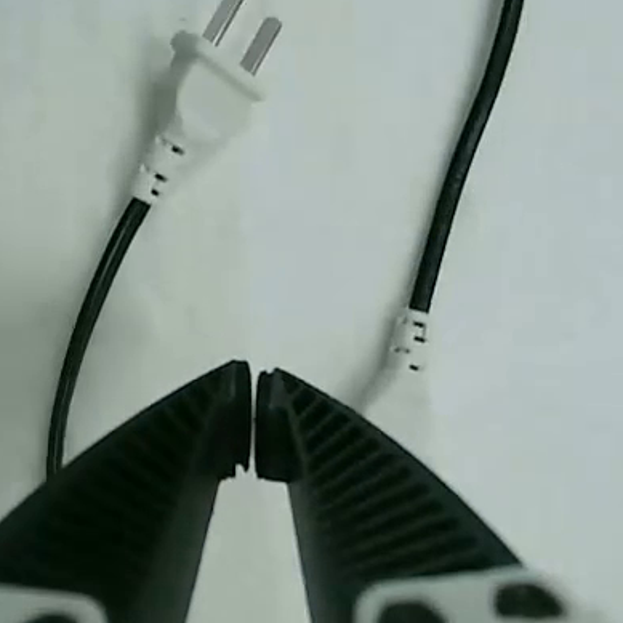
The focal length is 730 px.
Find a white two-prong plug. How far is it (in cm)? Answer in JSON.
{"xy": [209, 88], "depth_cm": 16.9}
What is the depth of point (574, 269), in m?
0.200
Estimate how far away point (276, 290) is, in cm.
18.8
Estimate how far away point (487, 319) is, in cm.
19.6
